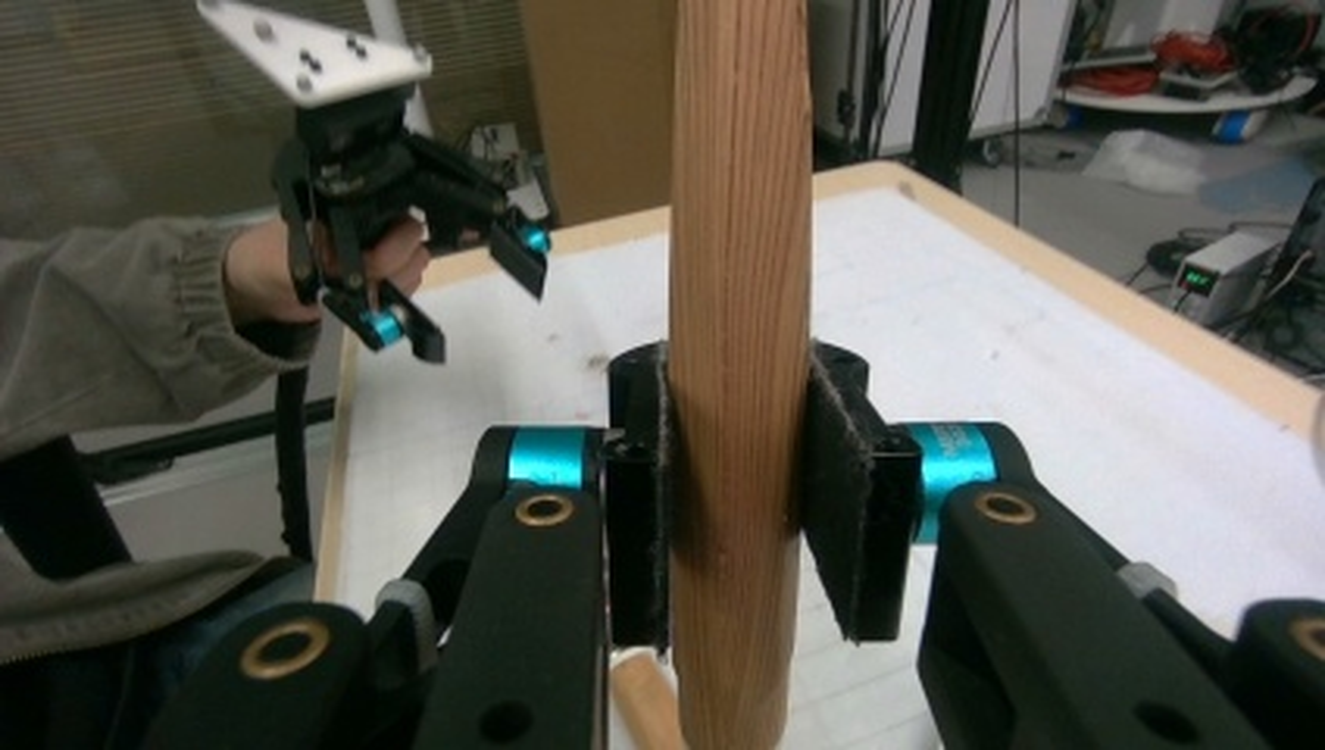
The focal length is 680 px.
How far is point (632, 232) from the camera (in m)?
0.670
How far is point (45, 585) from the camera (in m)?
0.370
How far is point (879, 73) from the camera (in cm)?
133.2
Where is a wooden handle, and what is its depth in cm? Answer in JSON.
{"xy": [739, 351], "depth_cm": 8.3}
